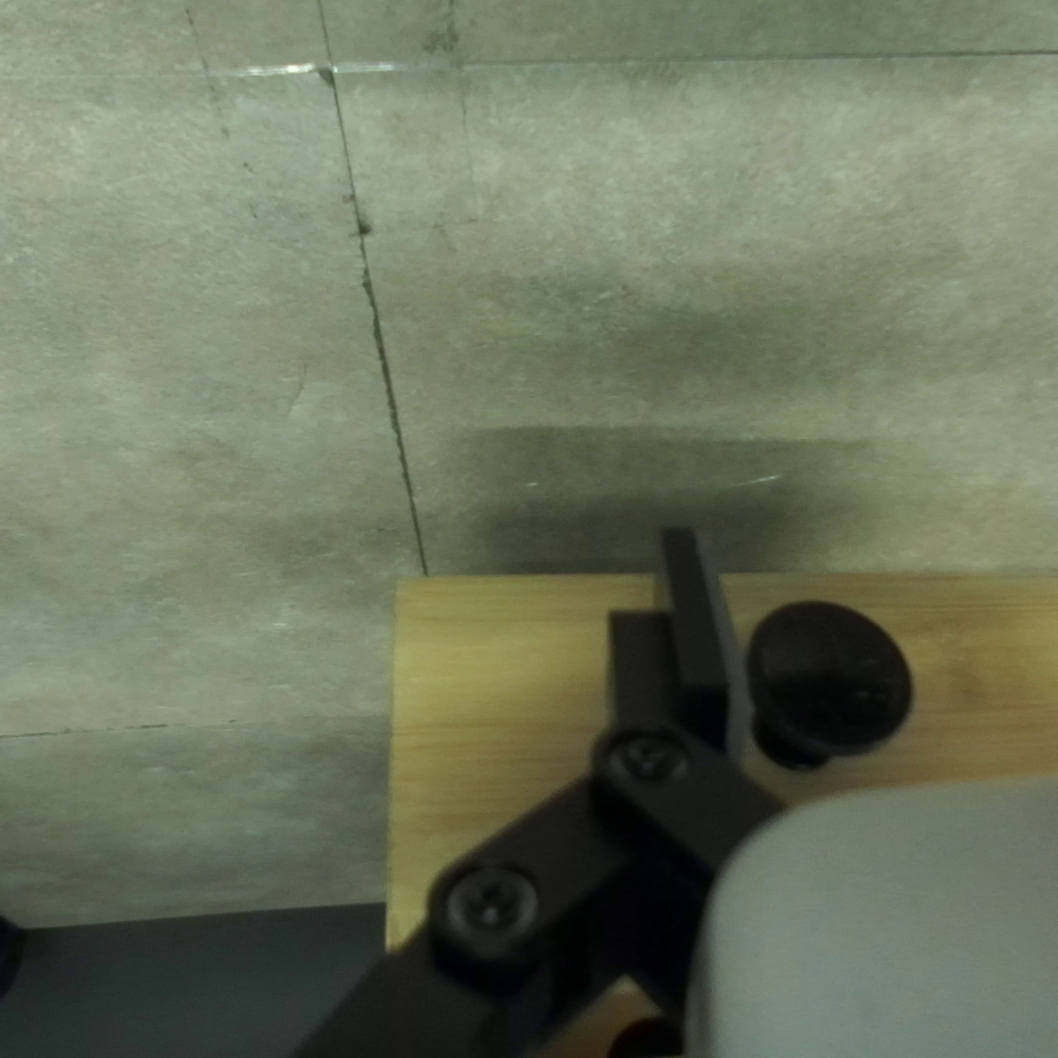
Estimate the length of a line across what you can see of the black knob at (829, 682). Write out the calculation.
Actual span ≈ 2.9 cm
Edge pixels: (821, 601), (837, 756)
Apparent span = sqrt((837 - 821)^2 + (756 - 601)^2) = 156 px
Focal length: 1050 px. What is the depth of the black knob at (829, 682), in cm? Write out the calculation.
Distance = focal length * actual span / apparent span = 1050 * 2.9 / 156 = 19.5 cm
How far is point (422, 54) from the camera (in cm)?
20.9
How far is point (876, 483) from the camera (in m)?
0.344
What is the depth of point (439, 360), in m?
0.281
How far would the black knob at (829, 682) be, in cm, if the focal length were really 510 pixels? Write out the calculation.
Distance = focal length * actual span / apparent span = 510 * 2.9 / 156 = 9.5 cm
